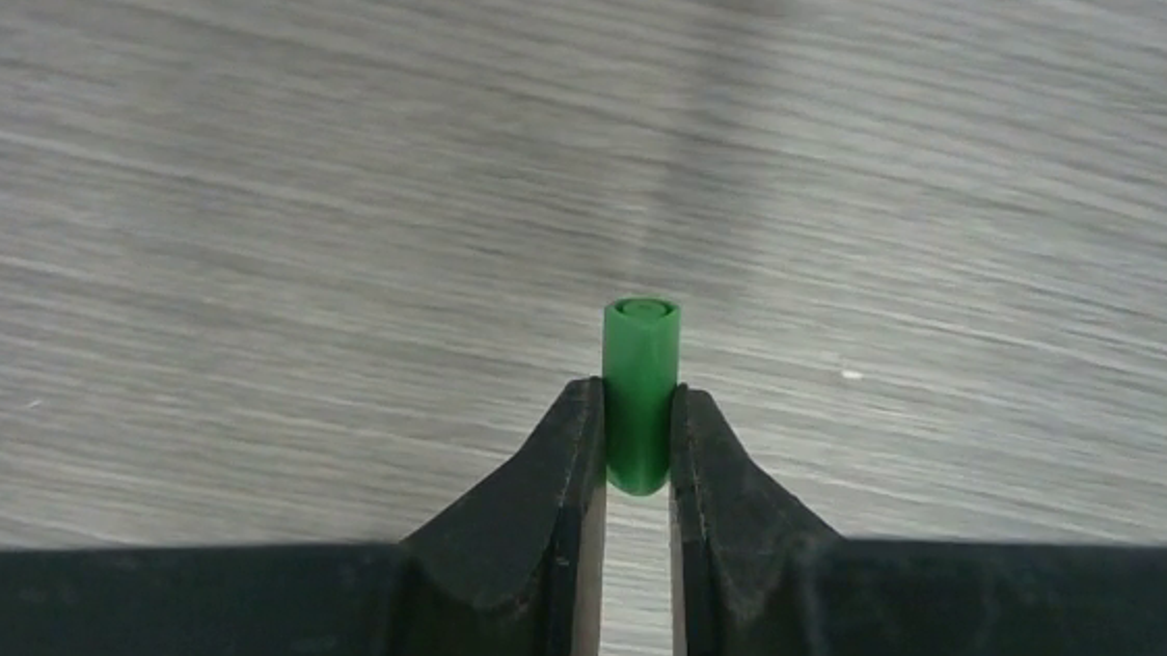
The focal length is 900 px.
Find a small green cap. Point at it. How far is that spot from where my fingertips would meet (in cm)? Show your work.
Where the fingertips would meet: pixel (632, 401), depth ≈ 14.9 cm
Small green cap: pixel (638, 372), depth ≈ 13.9 cm
Ahead = object depth - fingertip depth = 13.9 - 14.9 = -1.0 cm
Right of the fingertips ≈ 0.1 cm
Down from the fingertips ≈ -0.6 cm
Straight-line distance = √(ahead² + right² + down²) = √((-1.0)² + 0.1² + (-0.6)²) = 1.2 cm
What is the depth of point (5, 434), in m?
0.182
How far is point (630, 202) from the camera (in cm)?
16.8
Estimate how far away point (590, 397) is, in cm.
13.2
